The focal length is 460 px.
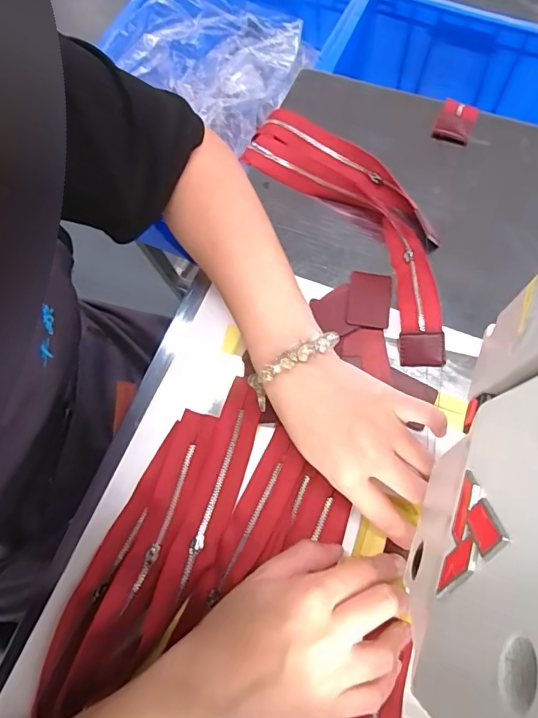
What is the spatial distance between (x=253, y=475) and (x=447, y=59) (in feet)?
2.726

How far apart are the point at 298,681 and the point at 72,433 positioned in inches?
11.07

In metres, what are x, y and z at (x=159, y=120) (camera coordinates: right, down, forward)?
(-0.081, -0.180, 0.344)

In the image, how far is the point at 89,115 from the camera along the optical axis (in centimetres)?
25.9

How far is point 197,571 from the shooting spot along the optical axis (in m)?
0.341

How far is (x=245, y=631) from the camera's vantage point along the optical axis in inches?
10.64

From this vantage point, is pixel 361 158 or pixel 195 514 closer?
pixel 195 514

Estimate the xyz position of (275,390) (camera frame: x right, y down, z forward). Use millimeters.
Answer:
(5, 20, 306)

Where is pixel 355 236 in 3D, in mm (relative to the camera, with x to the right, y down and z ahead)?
(79, -111, 405)

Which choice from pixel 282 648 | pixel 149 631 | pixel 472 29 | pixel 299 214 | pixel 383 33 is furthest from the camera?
pixel 383 33

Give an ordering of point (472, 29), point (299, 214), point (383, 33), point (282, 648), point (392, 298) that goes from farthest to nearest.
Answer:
1. point (383, 33)
2. point (472, 29)
3. point (299, 214)
4. point (392, 298)
5. point (282, 648)

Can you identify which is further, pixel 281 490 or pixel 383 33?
pixel 383 33

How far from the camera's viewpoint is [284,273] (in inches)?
12.77

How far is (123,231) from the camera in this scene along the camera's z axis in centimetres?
35.3

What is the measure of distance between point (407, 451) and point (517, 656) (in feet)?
0.634

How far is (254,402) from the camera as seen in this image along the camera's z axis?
363 mm

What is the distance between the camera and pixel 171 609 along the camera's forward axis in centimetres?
33.4

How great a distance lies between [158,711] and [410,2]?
3.128 feet

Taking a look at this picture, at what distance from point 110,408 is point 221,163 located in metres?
0.245

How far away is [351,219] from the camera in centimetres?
41.6

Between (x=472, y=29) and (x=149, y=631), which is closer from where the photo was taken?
(x=149, y=631)

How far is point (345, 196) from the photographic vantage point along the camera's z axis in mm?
399

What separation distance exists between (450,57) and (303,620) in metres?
0.907
